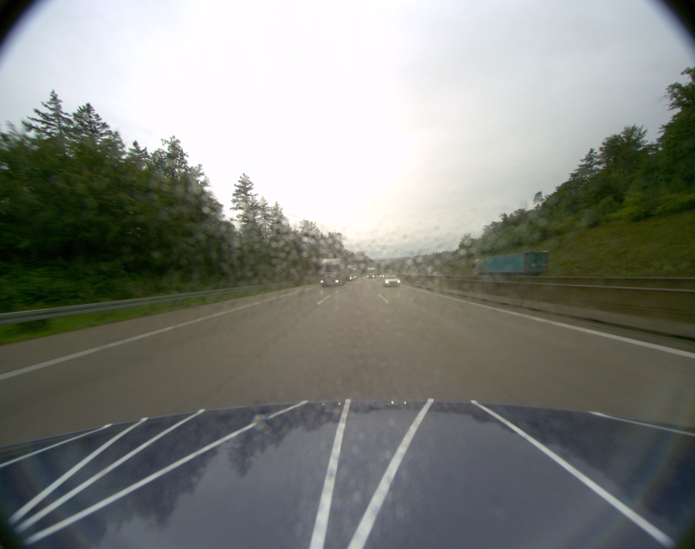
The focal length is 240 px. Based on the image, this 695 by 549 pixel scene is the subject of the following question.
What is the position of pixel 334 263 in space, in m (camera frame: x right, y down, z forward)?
(-1.97, -1.88, 32.67)

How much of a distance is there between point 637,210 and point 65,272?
5963 centimetres

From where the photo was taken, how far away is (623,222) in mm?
37002

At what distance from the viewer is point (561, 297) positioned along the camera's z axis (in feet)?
26.8

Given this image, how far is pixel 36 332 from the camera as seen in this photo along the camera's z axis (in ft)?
24.6

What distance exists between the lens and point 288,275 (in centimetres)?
4721

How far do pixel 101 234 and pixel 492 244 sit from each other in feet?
282

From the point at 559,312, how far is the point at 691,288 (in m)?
3.18

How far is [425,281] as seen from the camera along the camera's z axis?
82.4 feet

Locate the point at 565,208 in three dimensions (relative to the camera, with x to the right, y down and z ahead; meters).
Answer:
(56.45, -17.73, 63.59)

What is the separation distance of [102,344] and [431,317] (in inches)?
398

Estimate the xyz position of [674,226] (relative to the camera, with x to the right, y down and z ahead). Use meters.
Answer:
(38.30, -6.01, 28.74)

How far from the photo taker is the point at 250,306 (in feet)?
45.3

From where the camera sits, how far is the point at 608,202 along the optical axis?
50875 mm

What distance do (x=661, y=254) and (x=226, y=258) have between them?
45994 millimetres

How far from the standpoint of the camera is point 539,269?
25635 millimetres

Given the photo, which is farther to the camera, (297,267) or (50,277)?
(297,267)

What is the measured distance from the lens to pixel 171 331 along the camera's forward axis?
789 cm

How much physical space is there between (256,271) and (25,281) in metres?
22.3

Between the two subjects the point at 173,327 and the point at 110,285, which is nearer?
the point at 173,327

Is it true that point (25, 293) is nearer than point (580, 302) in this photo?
No

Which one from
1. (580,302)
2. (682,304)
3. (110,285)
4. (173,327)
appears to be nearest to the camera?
(682,304)

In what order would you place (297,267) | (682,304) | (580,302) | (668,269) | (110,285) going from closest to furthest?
(682,304) < (580,302) < (110,285) < (668,269) < (297,267)
